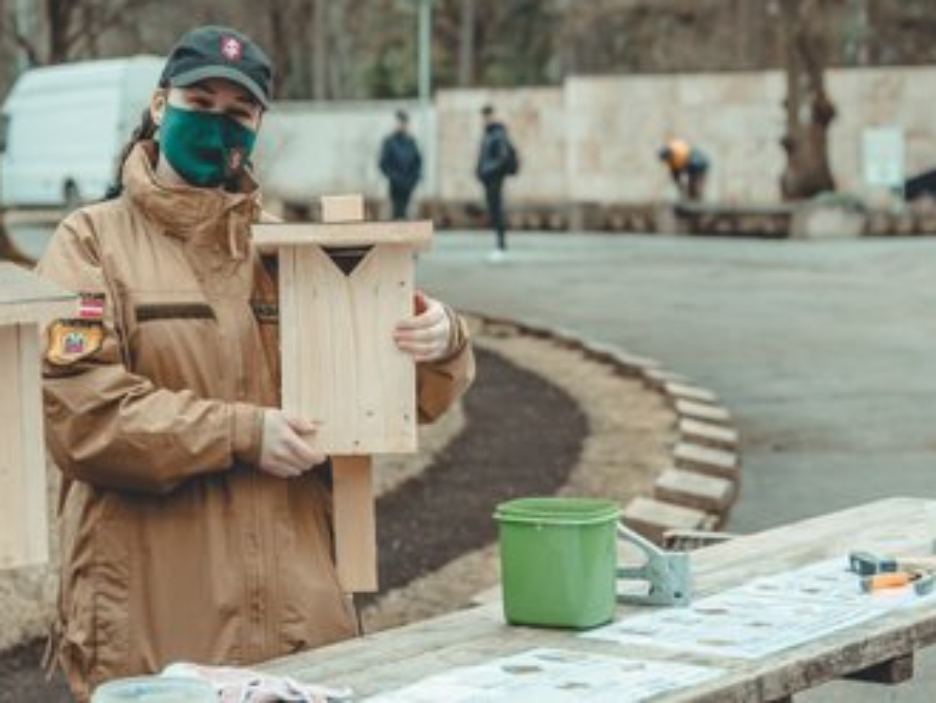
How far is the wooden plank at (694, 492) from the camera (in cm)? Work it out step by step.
Edges: (655, 480), (732, 499)
Actual span ≈ 34.8 cm
Span in pixels = √((732 - 655)² + (499 - 480)²) = 79 px
Focal length ≈ 2060 px
Distance = focal length · actual span / span in pixels = 2060 · 34.8 / 79 = 907.4 cm
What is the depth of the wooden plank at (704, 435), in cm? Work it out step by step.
Edges: (677, 426), (739, 441)
Actual span ≈ 33.3 cm
Span in pixels = √((739 - 677)² + (441 - 426)²) = 64 px
Distance = focal length · actual span / span in pixels = 2060 · 33.3 / 64 = 1071.8 cm
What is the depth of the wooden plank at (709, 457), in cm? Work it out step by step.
Edges: (672, 452), (739, 467)
Actual span ≈ 33.0 cm
Span in pixels = √((739 - 672)² + (467 - 452)²) = 69 px
Distance = focal length · actual span / span in pixels = 2060 · 33.0 / 69 = 985.2 cm
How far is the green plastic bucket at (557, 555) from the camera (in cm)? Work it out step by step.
Edges: (557, 497), (557, 628)
Actual span ≈ 23.9 cm
Span in pixels = 628 - 497 = 131 px
Distance = focal length · actual span / span in pixels = 2060 · 23.9 / 131 = 375.8 cm
